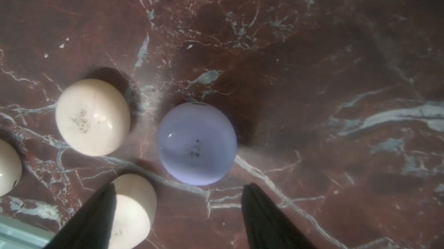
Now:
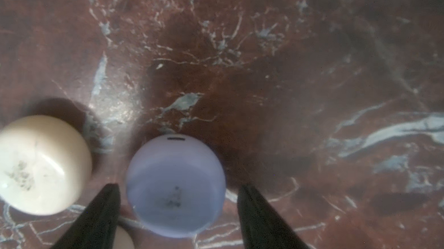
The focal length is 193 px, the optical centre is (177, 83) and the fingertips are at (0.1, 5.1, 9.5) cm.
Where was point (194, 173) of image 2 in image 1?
[212, 131]
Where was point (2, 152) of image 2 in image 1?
[69, 102]
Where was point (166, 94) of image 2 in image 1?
[193, 69]
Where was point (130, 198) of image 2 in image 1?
[159, 147]
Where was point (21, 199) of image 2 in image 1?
[78, 140]
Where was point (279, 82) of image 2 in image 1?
[287, 65]
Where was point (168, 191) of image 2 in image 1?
[191, 142]
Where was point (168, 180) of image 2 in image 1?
[191, 134]
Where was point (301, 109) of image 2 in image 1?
[306, 90]
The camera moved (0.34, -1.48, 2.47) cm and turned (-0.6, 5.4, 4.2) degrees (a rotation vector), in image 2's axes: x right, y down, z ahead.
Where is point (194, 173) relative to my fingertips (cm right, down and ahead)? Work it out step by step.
Same point in image 1: (212, 131)
Lens distortion: small
With the camera's turn undone = (212, 131) rotated by (0.6, -5.4, -4.2) degrees = (197, 126)
Shift in y = 126 - 173 = -47 px
Pixels from centre = 126 - 83 = 43 px
Depth = (focal length · move down - pixels from centre · move ahead) / shift = (193 · (-1.48) - 43 · 2.47) / (-47) = (-285.64 - 106.21) / (-47) = -391.85 / (-47) = 8.3 cm
Right of the camera ≈ 0.8 cm
Down from the camera ≈ 3.6 cm
Offset = (right, down, depth) - fingertips = (0.8, 3.6, 8.3) - (0.1, 5.1, 9.5) = (0.7, -1.5, -1.2) cm
Between the fingers? maybe
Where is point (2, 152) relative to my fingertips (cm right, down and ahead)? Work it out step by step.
Same point in image 1: (69, 102)
Lens distortion: small
With the camera's turn undone = (69, 102) rotated by (0.6, -5.4, -4.2) degrees = (46, 110)
Shift in x = 46 - 2 = 44 px
Pixels from centre = 46 - 177 = -131 px
Depth = (focal length · move right - pixels from centre · move ahead) / shift = (193 · 0.34 - (-131) · 2.47) / 44 = (65.62 - (-323.57)) / 44 = 389.19 / 44 = 8.8 cm
Right of the camera ≈ -7.9 cm
Down from the camera ≈ 3.0 cm
Offset = (right, down, depth) - fingertips = (-7.9, 3.0, 8.8) - (0.1, 5.1, 9.5) = (-8.0, -2.1, -0.7) cm
Between the fingers? no
